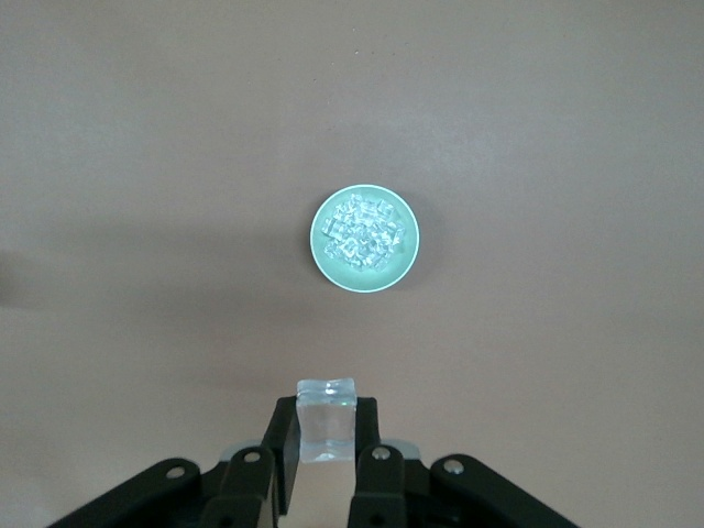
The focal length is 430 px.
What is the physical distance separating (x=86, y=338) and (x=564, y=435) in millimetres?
719

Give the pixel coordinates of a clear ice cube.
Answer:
[327, 422]

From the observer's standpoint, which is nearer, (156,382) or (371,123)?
(371,123)

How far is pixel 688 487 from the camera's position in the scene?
64.4 centimetres

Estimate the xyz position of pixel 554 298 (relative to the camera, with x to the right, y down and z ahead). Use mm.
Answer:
(278, 46, 588)

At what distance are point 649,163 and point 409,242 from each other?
1.089 feet

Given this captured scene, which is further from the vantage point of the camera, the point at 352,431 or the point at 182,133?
the point at 182,133

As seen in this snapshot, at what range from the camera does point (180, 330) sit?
1.998 ft

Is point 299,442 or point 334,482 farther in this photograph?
point 334,482

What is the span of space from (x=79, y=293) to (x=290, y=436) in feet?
1.944

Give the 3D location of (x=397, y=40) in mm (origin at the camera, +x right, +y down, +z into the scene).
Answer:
(54, -282, 528)

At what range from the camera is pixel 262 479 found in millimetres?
107

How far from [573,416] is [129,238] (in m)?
0.687

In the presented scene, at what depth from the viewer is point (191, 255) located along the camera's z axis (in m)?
0.587

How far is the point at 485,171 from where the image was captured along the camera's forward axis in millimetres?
557

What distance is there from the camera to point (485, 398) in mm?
620

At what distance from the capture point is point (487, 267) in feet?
1.909

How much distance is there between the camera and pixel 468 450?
0.638m
